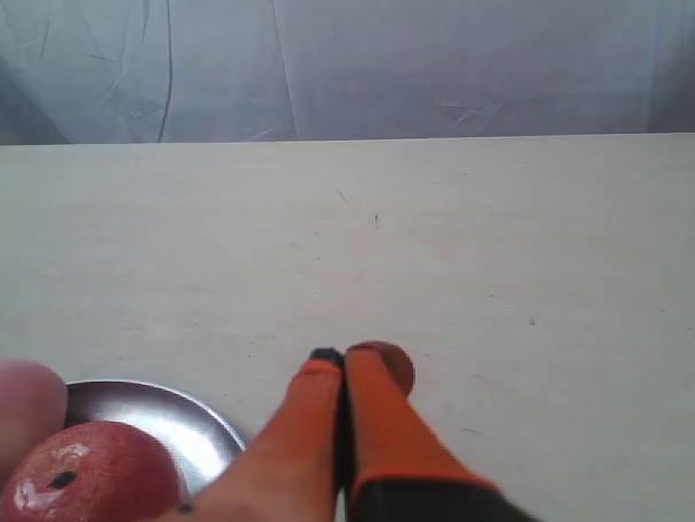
Estimate the distance from the camera to the spot at x=306, y=51. Round it.
=> Somewhere near 0.77 m.
I want the one farther from the camera, the spot at x=518, y=110 or the apple near x=87, y=486.
=> The spot at x=518, y=110 is deeper.
How much distance separates the camera from the spot at x=390, y=494? Round it.
=> Estimated at 0.07 m.
How far off is the spot at x=471, y=310 from whoever took this picture? Round it.
=> About 0.41 m from the camera.
Depth-wise, the spot at x=643, y=355 or the spot at x=417, y=279: which comes first?
=> The spot at x=643, y=355 is nearer the lens.
The spot at x=638, y=518 is how far from the camera? Round it.
=> Around 0.28 m.
